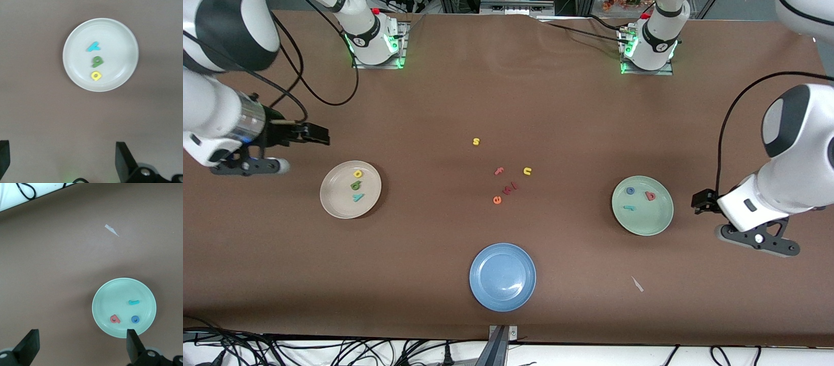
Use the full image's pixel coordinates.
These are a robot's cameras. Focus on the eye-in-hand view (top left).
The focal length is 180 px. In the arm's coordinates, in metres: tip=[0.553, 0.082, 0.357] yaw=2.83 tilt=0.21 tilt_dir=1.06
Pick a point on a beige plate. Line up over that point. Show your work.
Beige plate: pixel (117, 42)
Going straight down, the gripper lands at: (76, 61)
Offset right in the image ≈ 0.112 m
Offset up in the image ≈ 0.052 m
Image right, in the arm's axes = (cos(yaw), sin(yaw)) = (cos(2.83), sin(2.83)) = (-0.952, 0.307)
Image up, in the arm's axes = (-sin(yaw), cos(yaw)) = (-0.307, -0.952)
Move = offset right · image right + offset up · image up = 0.112 · (-0.952, 0.307) + 0.052 · (-0.307, -0.952) = (-0.123, -0.015) m
New position = tip + move = (0.553, 0.082) + (-0.123, -0.015) = (0.430, 0.067) m
Distance to move = √((-0.123)² + (-0.015)²) = 0.124 m
Lined up before the move (within 0.02 m)? 0.124 ≥ 0.02, so no
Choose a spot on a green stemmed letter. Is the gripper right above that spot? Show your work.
Green stemmed letter: pixel (97, 61)
Going straight down, the gripper lands at: (76, 61)
Offset right in the image ≈ 0.058 m
Offset up in the image ≈ -0.001 m
Image right, in the arm's axes = (cos(yaw), sin(yaw)) = (cos(2.83), sin(2.83)) = (-0.952, 0.307)
Image up, in the arm's axes = (-sin(yaw), cos(yaw)) = (-0.307, -0.952)
Move = offset right · image right + offset up · image up = 0.058 · (-0.952, 0.307) + (-0.001) · (-0.307, -0.952) = (-0.055, 0.019) m
New position = tip + move = (0.553, 0.082) + (-0.055, 0.019) = (0.498, 0.101) m
Distance to move = √((-0.055)² + 0.019²) = 0.058 m
Lined up (within 0.02 m)? 0.058 ≥ 0.02, so no
